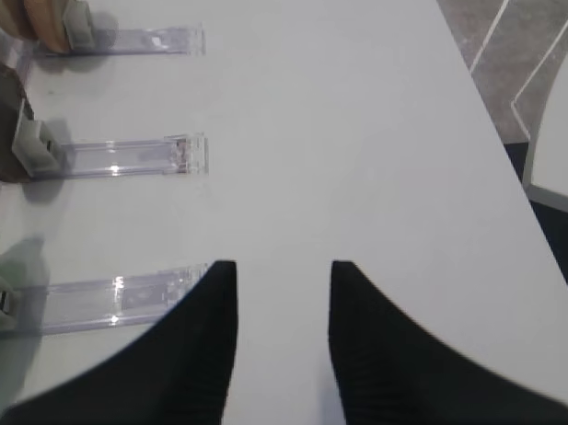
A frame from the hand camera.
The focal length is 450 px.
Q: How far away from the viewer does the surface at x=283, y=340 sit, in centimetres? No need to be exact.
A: 32 centimetres.
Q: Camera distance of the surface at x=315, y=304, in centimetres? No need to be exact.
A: 33 centimetres.
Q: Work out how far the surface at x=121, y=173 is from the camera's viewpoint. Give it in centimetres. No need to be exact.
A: 38 centimetres.
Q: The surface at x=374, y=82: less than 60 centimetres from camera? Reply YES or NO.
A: YES.
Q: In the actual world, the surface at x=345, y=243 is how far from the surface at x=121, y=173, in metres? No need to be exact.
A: 0.19 metres.
